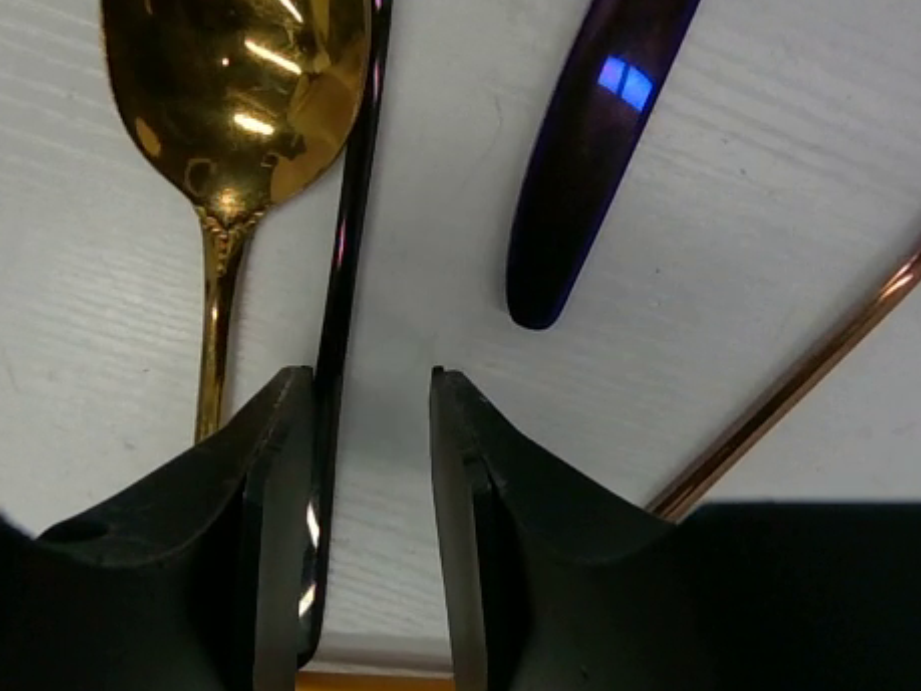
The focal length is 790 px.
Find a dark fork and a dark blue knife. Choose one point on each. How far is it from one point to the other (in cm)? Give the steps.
Dark fork: at (360, 143), depth ≈ 13.9 cm
Dark blue knife: at (637, 79), depth ≈ 13.2 cm
Gap across the image ≈ 4.7 cm
Depth gap = 13.9 - 13.2 = 0.7 cm
Straight-line distance = √(gap across the image² + depth gap²) = √(4.7² + 0.7²) = 4.8 cm
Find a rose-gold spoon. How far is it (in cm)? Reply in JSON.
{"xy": [835, 350], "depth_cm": 15.0}
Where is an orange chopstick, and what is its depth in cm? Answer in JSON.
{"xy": [372, 689], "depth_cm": 17.2}
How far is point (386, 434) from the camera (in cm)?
15.8
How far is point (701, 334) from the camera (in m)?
0.15
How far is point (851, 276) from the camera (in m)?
0.15
